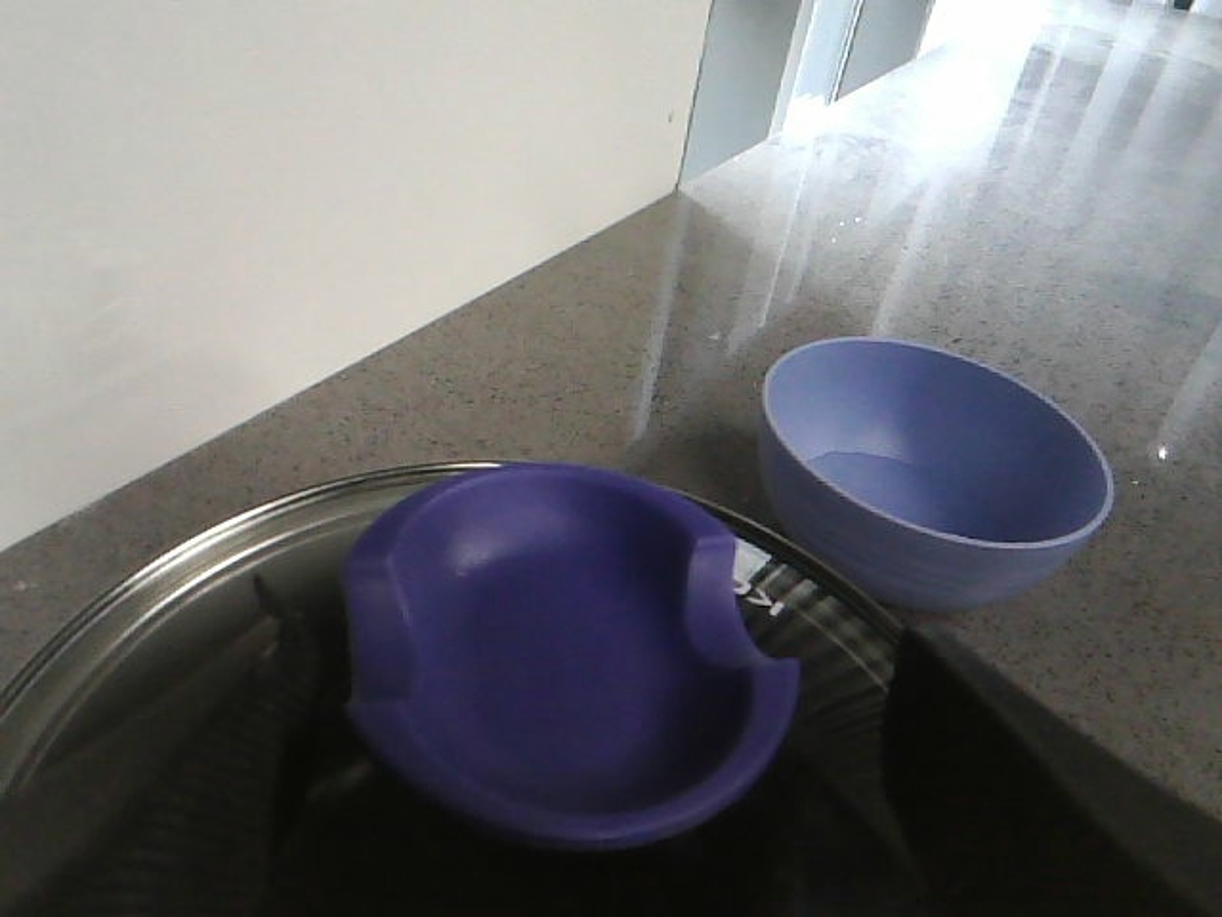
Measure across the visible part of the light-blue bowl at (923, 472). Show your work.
Physical size ≈ 14.4 cm
Opposite edges: (773, 364), (1058, 567)
Size in pixels = √((1058 - 773)² + (567 - 364)²) = 350 px
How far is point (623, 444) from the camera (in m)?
0.471
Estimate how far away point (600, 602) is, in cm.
13.6
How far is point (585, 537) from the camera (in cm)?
14.3
